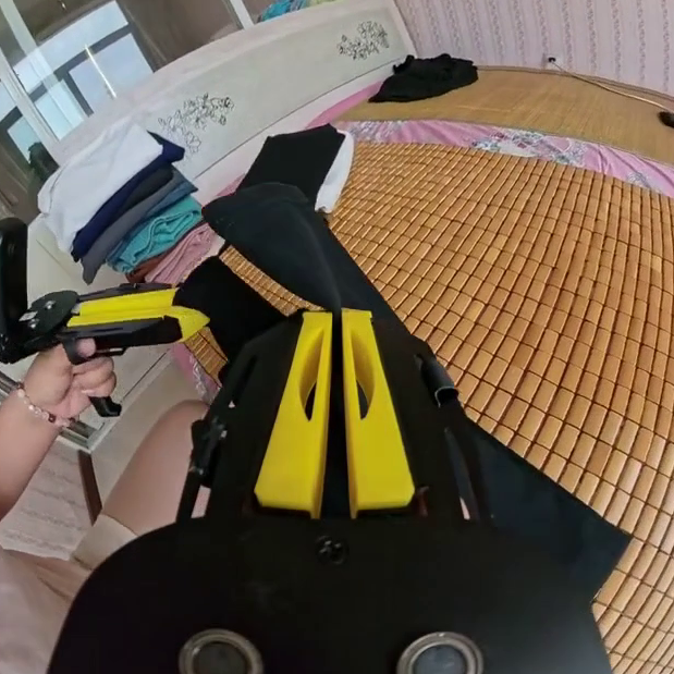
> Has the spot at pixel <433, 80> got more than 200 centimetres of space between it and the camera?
No
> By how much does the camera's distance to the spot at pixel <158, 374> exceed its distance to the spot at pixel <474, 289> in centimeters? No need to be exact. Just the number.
93
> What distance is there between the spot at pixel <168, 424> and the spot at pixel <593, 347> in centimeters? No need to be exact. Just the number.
62
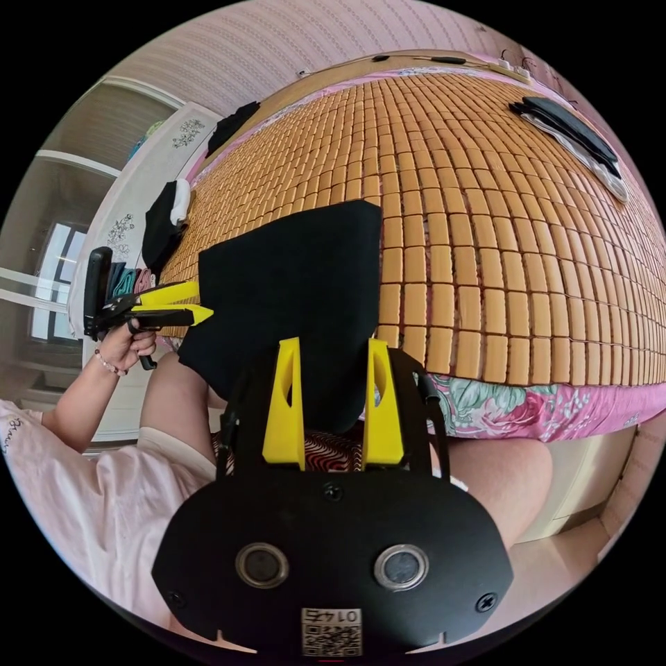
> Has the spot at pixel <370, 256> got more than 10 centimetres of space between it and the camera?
Yes
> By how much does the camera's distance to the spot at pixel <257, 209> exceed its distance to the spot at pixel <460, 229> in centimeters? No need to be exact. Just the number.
15
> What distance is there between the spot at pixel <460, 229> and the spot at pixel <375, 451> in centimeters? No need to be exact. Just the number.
19
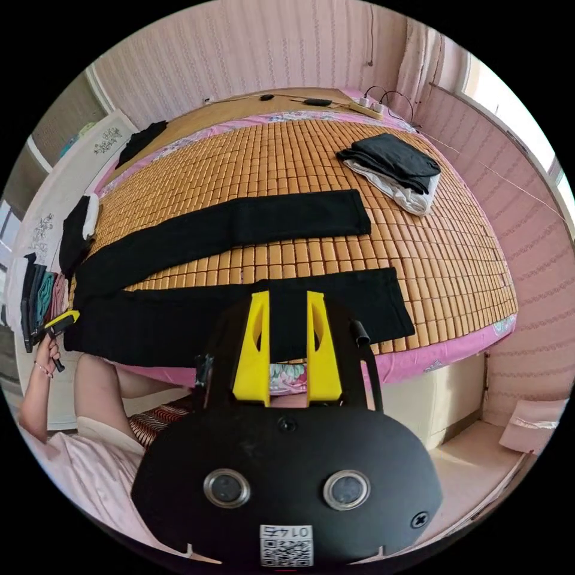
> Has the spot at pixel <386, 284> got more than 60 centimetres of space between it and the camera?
No
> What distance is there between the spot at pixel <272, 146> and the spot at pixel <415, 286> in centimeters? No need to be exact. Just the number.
52
